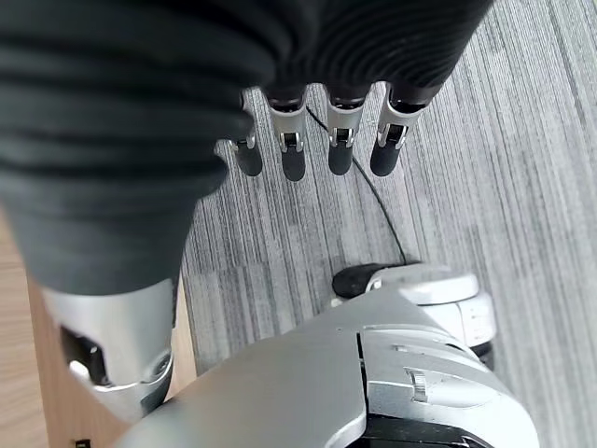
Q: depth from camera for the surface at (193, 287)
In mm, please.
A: roughly 615 mm
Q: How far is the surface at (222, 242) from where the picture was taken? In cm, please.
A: roughly 61.0 cm
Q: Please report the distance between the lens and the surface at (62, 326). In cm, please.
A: roughly 6.9 cm
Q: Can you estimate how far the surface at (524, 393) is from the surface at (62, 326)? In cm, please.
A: roughly 71.3 cm
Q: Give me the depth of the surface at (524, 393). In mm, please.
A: roughly 525 mm
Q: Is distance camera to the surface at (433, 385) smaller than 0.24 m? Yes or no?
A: yes
